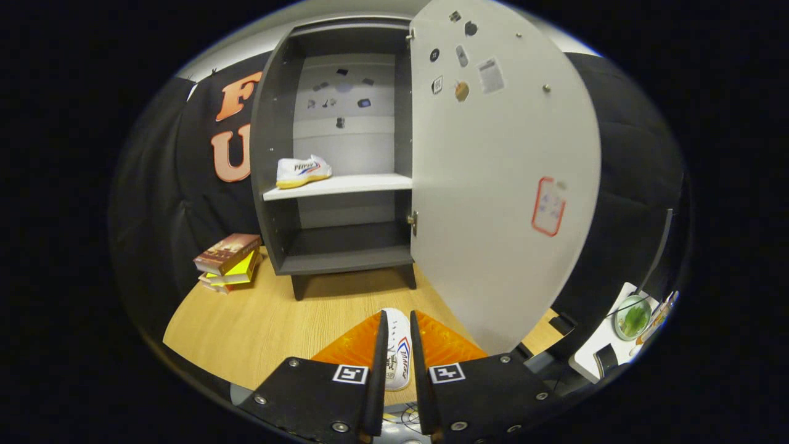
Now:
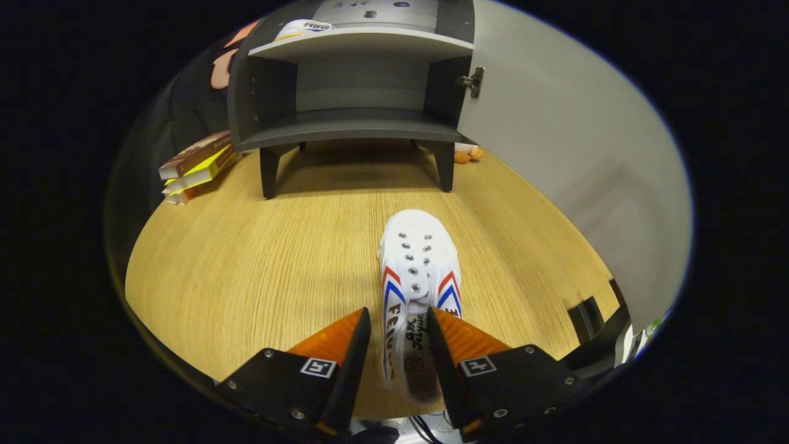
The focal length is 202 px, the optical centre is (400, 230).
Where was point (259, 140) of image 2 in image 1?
[290, 271]
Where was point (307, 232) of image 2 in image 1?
[330, 322]
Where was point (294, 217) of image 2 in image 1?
[320, 313]
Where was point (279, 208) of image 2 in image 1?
[308, 307]
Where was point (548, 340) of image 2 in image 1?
hidden
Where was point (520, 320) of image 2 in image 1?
hidden
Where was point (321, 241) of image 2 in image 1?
[339, 327]
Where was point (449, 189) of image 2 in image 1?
[413, 286]
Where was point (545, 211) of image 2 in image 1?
hidden
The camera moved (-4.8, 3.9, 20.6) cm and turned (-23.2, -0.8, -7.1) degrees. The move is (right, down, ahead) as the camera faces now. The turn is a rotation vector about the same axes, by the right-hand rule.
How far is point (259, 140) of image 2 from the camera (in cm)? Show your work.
In image 1: (290, 271)
Lens distortion: too large to triangulate
Estimated depth ≈ 19.6 cm
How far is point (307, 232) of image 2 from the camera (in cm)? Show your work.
In image 1: (330, 322)
Lens distortion: too large to triangulate
Estimated depth ≈ 23.4 cm
